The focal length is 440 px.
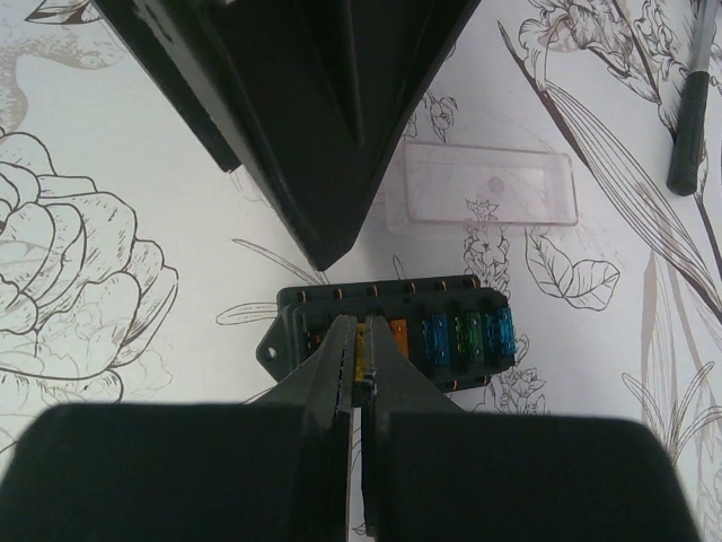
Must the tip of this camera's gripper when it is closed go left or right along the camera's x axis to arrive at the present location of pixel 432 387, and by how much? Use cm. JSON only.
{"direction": "right", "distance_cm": 1.9}

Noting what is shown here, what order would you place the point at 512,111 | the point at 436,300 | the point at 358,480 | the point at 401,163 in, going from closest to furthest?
the point at 358,480, the point at 436,300, the point at 401,163, the point at 512,111

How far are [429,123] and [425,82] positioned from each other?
0.131 metres

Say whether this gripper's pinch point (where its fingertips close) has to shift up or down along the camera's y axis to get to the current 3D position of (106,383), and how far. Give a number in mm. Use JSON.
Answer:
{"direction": "down", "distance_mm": 23}

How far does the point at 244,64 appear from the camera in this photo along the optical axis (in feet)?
0.220

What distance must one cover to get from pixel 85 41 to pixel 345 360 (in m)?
0.175

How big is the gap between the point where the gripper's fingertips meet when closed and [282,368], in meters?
0.041

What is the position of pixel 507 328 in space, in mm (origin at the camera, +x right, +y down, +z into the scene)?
(59, 22, 182)

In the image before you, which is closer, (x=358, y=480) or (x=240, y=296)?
(x=358, y=480)

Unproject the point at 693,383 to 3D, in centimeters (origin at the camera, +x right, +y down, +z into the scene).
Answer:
(19.2, 6.4, 25.6)

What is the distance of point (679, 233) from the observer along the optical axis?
0.268 metres

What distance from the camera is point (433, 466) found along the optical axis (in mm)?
32

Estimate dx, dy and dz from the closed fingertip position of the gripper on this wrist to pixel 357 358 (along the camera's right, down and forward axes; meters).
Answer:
(0.004, 0.002, -0.044)

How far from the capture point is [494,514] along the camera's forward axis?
0.030m

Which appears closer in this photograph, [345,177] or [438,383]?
[345,177]

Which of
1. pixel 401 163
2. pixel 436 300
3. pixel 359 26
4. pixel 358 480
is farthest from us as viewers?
pixel 401 163

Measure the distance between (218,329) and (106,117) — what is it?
3.77 inches

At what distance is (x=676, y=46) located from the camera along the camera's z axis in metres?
0.288

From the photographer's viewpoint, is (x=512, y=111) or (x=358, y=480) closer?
(x=358, y=480)

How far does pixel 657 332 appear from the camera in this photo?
252 millimetres

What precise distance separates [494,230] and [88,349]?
18.7 centimetres

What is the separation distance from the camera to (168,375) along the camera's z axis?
0.171 meters

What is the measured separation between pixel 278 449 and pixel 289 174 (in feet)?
0.221

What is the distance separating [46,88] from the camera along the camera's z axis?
0.560 feet

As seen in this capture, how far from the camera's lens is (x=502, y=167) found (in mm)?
233

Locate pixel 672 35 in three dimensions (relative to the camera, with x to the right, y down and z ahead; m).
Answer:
(0.203, -0.156, 0.289)

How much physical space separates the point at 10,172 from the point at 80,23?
0.067 m
